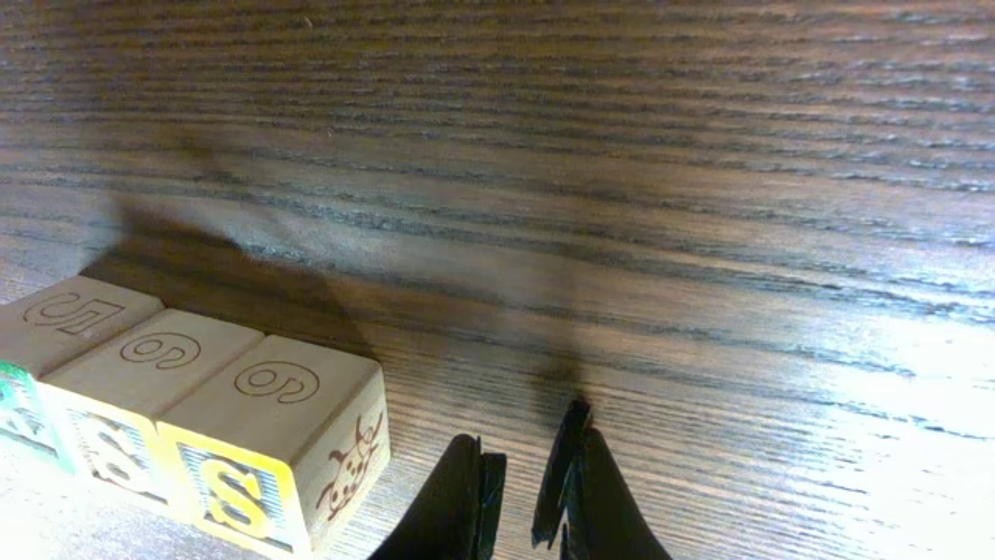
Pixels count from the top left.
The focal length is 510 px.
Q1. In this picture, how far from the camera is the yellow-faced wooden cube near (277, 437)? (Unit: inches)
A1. 3.5 in or so.

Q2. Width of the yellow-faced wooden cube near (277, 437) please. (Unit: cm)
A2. Maybe 4.6 cm.

